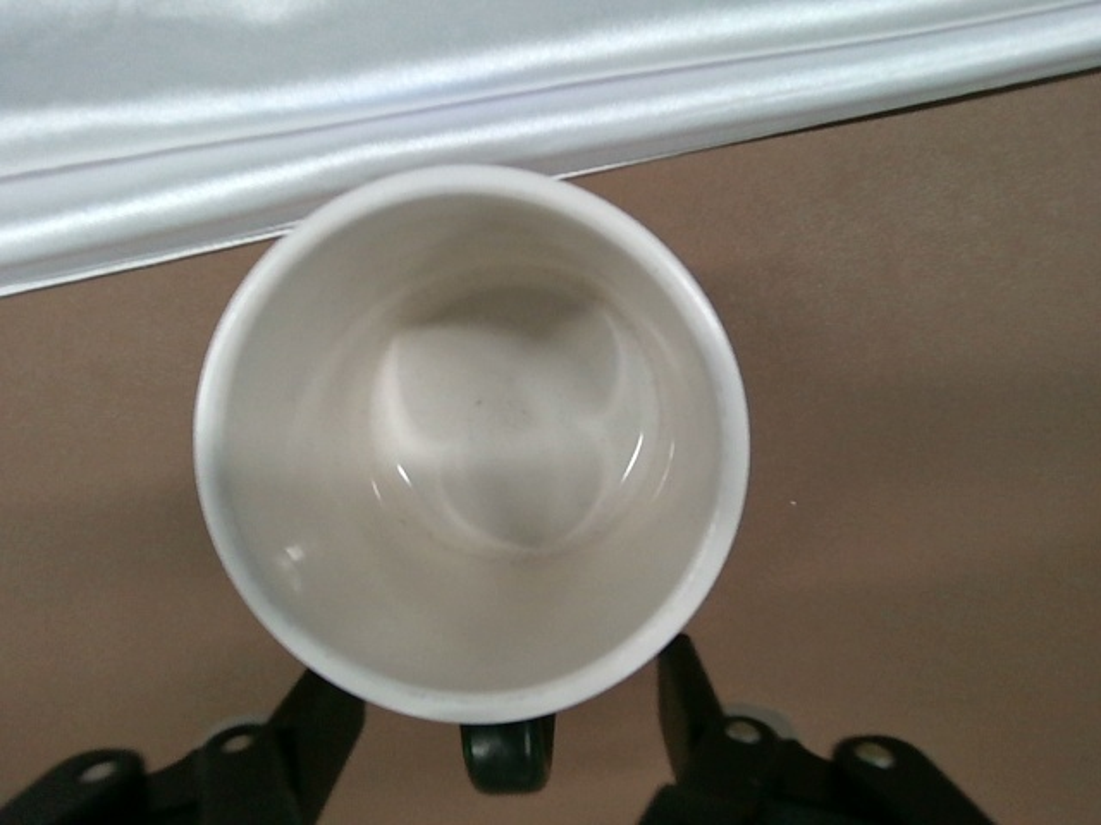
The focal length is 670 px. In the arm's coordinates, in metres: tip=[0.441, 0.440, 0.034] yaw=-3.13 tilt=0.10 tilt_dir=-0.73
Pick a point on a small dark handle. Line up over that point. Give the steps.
Small dark handle: at (511, 753)
Where the gripper would land: (510, 657)
Error right in the picture ≈ 0.004 m
Error up in the picture ≈ -0.009 m
Picture right, in the arm's axes = (cos(yaw), sin(yaw)) = (cos(-3.13), sin(-3.13)) = (-1.000, -0.012)
Picture up, in the arm's axes = (-sin(yaw), cos(yaw)) = (0.012, -1.000)
Move = error right · picture right + error up · picture up = 0.004 · (-1.000, -0.012) + (-0.009) · (0.012, -1.000) = (-0.004, 0.009) m
Goal = tip + move = (0.441, 0.440) + (-0.004, 0.009) = (0.437, 0.449) m
Length of the move = √((-0.004)² + 0.009²) = 0.010 m
Lined up to begin with (within 0.02 m)? 0.010 < 0.02, so yes
